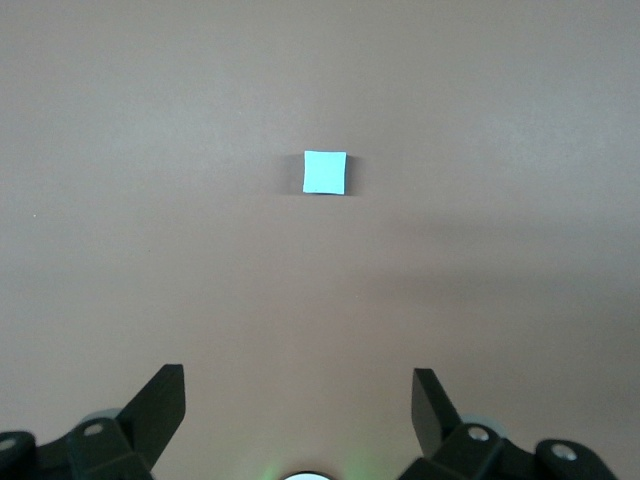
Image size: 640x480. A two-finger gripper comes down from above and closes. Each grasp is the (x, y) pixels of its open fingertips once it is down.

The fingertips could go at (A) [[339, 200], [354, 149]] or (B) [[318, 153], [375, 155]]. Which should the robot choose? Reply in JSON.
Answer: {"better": "A", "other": "finger_hits_object"}

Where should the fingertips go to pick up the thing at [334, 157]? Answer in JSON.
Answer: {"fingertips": [[299, 172], [350, 173]]}

